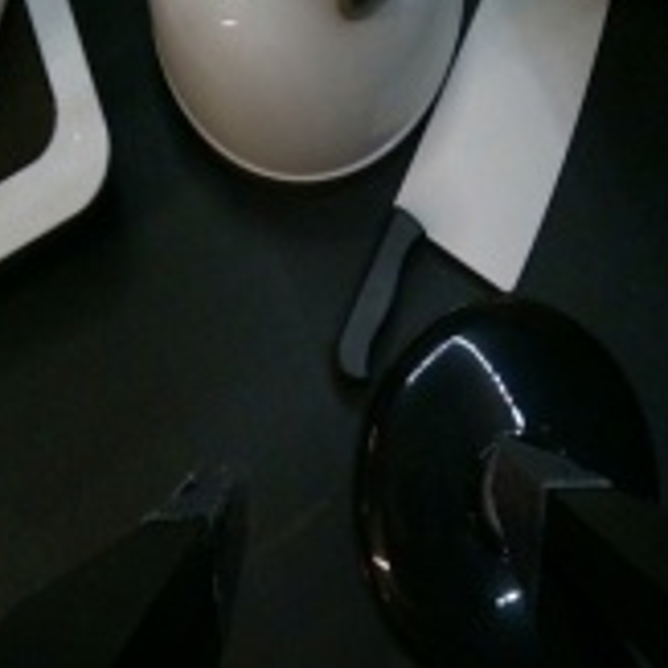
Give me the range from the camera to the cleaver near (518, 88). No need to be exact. About 24 cm
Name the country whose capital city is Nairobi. Kenya
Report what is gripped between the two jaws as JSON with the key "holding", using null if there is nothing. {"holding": null}
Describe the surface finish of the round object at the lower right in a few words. Glossy, with bright reflections
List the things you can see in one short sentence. There is a cleaver, a shiny black round lid, a rounded white object and part of a white frame-like object on a dark surface, with two dark gripper fingers.
